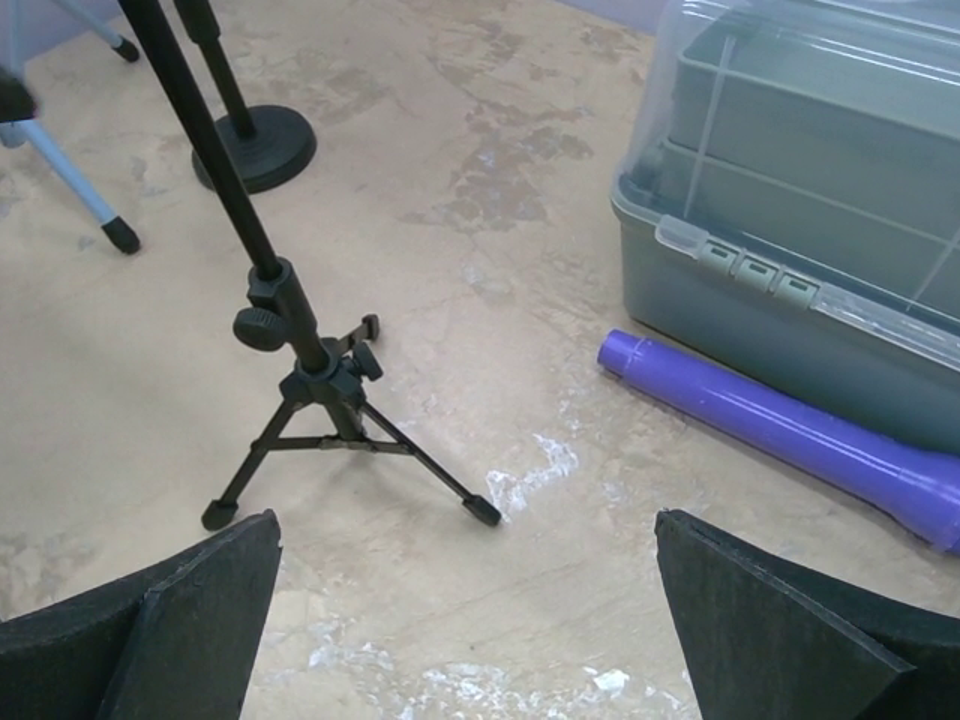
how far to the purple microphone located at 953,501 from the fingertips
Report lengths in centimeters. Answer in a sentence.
The distance from the fingertips to the purple microphone located at 953,501 is 28.5 centimetres.
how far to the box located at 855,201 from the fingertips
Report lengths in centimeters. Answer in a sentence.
The distance from the fingertips to the box located at 855,201 is 23.6 centimetres.
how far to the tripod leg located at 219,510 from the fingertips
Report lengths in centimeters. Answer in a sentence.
The distance from the fingertips to the tripod leg located at 219,510 is 27.4 centimetres.
